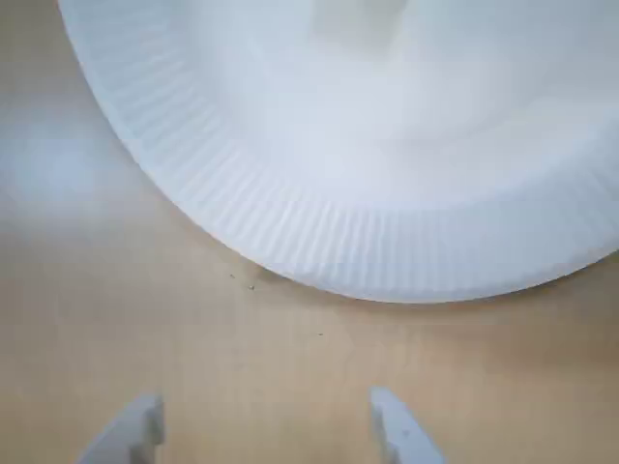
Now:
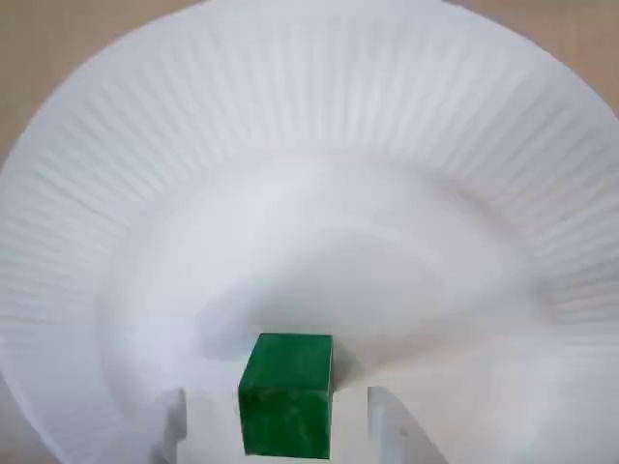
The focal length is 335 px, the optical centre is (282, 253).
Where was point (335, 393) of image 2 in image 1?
[403, 10]
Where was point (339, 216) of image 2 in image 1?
out of view
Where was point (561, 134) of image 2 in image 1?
out of view
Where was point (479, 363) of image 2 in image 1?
out of view
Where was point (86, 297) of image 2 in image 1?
out of view
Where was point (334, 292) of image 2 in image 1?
out of view
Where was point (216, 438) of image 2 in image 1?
[228, 47]
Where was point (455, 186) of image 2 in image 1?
out of view
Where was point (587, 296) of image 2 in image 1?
out of view
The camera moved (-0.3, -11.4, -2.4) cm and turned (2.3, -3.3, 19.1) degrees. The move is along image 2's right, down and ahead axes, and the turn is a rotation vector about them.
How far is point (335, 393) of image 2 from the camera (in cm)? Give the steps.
Same point in image 1: (403, 10)
Lens distortion: small
Without the rotation = (403, 10) rotated by (-2.3, 3.3, -19.1) degrees = (337, -2)
Shift in y = -2 − 393 = -395 px
Pixels from centre = -2 − 253 = -255 px
Depth = (focal length × move down − pixels from centre × move ahead) / shift = (335 × (-11.4) − (-255) × (-2.4)) / (-395) = (-3819 − 612) / (-395) = -4431 / (-395) = 11.2 cm
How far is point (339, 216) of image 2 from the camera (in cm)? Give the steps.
Same point in image 1: out of view, so can't triangulate
Estimated depth ≈ 9.1 cm
